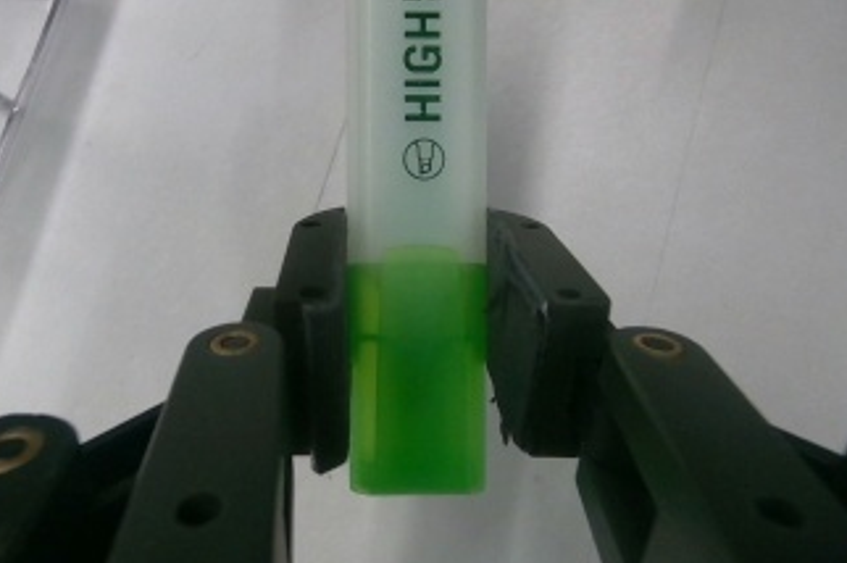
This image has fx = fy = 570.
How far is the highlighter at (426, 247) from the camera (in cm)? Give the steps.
Real size ≈ 2.2 cm
Edges: (348, 247), (485, 247)
Apparent size = 485 - 348 = 137 px
Depth = focal length × real size / apparent size = 570 × 2.2 / 137 = 9.2 cm
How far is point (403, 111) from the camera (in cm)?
8.9
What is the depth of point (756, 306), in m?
0.140
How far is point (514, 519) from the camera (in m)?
0.141
